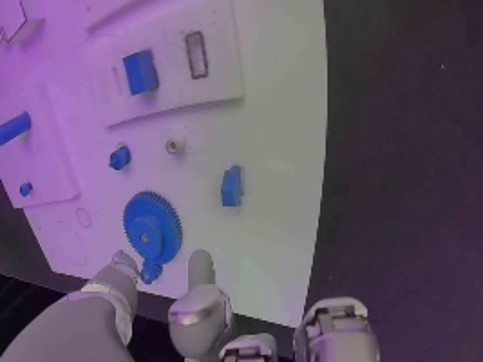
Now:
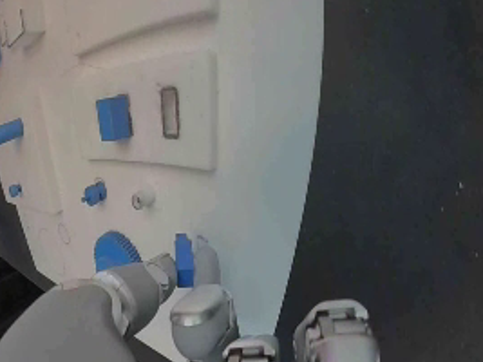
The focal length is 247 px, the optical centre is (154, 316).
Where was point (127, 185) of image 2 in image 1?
[155, 138]
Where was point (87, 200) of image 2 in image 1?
[114, 165]
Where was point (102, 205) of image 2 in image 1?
[128, 168]
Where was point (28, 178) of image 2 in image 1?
[38, 172]
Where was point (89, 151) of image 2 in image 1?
[110, 116]
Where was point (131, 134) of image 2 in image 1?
[157, 85]
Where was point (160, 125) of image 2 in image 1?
[187, 69]
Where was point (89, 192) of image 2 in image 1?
[115, 157]
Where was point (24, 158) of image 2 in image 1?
[32, 152]
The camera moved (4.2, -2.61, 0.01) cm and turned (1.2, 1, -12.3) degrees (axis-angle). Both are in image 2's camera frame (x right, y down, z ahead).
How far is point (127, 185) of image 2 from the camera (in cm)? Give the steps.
Match in image 1: (155, 138)
Lens distortion: too large to triangulate
Estimated depth ≈ 18.1 cm
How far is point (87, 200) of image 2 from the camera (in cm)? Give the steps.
Match in image 1: (114, 165)
Lens distortion: too large to triangulate
Estimated depth ≈ 19.5 cm
